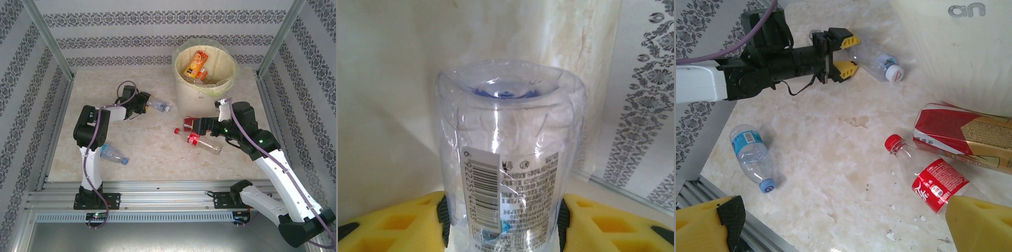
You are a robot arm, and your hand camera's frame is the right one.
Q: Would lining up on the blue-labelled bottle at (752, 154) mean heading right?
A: No.
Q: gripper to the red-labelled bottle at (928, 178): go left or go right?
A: Easy: right.
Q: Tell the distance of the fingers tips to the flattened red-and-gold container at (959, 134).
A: roughly 0.228 m
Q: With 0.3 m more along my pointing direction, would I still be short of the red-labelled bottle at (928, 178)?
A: No.
